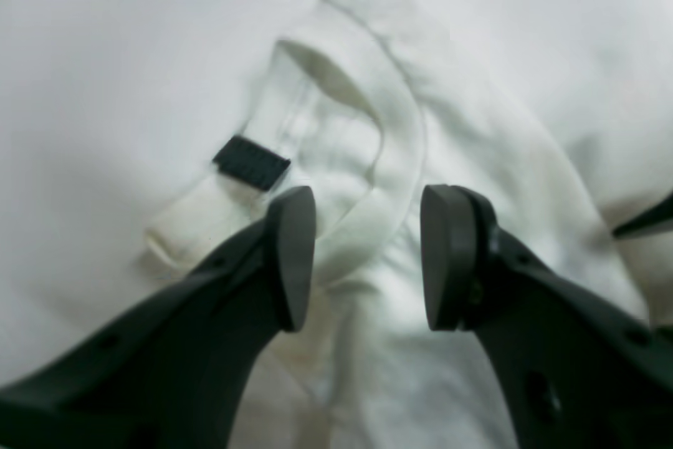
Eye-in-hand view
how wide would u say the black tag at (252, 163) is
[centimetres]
3 cm
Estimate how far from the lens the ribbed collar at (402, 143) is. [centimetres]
20 cm
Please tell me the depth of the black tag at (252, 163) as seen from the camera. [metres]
0.21 m
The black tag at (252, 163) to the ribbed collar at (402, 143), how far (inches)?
4 in
